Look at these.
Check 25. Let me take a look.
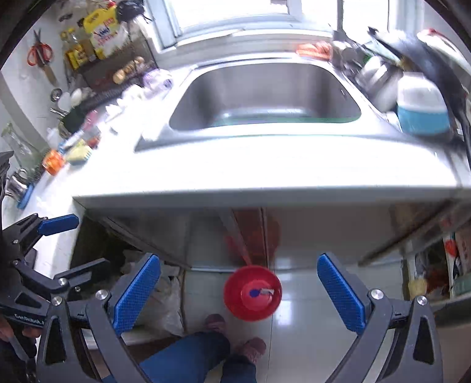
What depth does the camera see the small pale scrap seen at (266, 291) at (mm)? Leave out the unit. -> 740
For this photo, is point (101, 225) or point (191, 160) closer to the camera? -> point (191, 160)
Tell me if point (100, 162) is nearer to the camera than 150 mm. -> No
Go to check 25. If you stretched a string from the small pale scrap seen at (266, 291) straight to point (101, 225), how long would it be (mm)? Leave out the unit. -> 694
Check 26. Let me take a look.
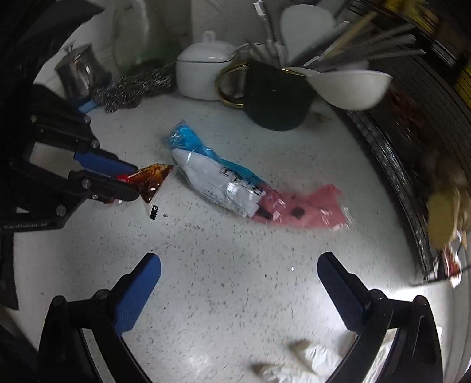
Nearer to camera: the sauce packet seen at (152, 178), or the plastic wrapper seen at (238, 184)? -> sauce packet
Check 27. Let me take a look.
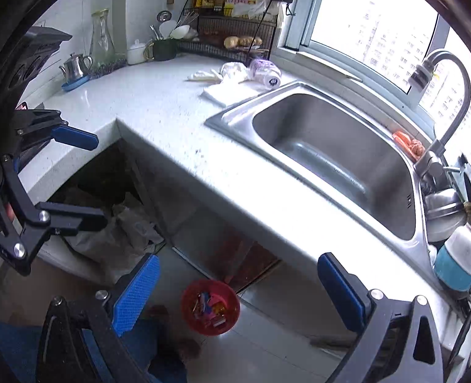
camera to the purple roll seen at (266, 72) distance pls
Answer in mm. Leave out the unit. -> 407
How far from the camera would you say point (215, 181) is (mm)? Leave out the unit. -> 238
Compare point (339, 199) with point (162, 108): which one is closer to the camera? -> point (339, 199)
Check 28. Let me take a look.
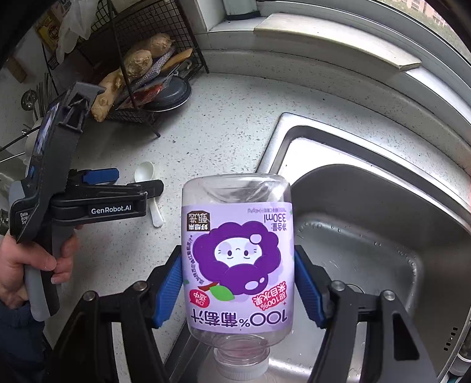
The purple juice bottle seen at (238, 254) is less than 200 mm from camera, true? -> Yes
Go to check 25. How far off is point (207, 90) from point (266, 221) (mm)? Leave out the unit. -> 432
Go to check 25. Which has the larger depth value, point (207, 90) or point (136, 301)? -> point (207, 90)
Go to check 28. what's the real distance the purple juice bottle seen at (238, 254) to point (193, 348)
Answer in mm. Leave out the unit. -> 154
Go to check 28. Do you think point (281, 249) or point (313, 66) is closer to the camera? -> point (281, 249)
